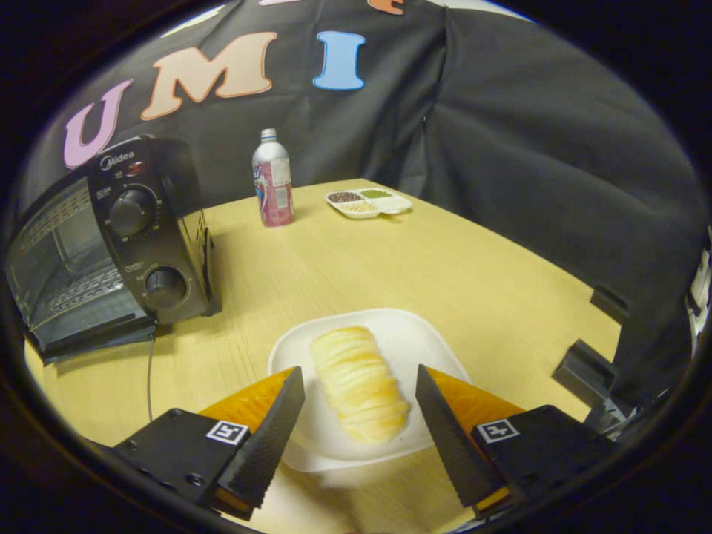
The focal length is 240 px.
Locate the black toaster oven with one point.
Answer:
[137,231]

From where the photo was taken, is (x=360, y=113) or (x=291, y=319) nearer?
(x=291, y=319)

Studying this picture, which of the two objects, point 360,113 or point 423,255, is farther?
point 360,113

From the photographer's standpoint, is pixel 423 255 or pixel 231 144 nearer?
pixel 423 255

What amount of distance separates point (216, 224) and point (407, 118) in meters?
0.719

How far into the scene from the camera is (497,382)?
15.2 centimetres

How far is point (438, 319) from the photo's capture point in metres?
0.223

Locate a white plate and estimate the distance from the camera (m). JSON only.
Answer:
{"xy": [404, 335], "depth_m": 0.195}

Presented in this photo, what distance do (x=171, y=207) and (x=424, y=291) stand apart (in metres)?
0.261

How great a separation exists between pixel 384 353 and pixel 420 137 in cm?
88.2

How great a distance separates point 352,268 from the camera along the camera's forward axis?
0.295 m

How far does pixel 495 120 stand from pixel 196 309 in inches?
33.90

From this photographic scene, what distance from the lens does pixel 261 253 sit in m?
0.326

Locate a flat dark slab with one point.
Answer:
[93,337]

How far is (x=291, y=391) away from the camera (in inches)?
4.46

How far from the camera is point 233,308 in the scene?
0.751ft

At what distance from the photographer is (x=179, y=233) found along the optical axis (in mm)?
150

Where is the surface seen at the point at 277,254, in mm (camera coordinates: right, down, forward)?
(-109, -20, 322)

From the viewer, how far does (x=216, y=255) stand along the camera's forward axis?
12.81 inches

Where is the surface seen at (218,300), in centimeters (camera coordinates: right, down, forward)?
(-15.3, 4.1, 23.6)
